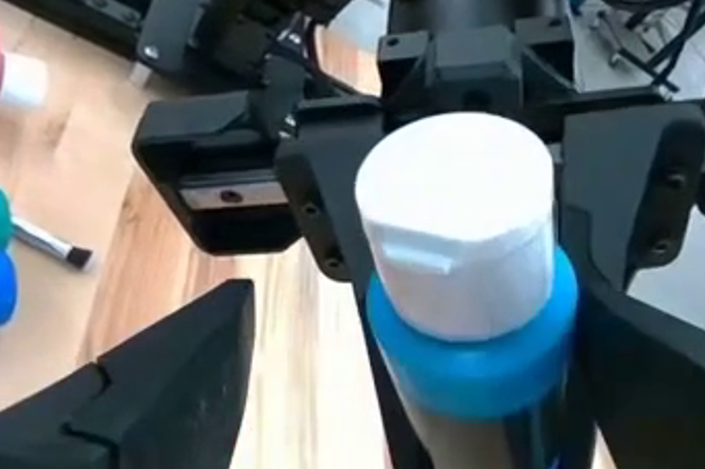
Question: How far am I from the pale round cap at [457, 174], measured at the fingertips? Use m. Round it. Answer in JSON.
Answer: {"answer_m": 0.03}

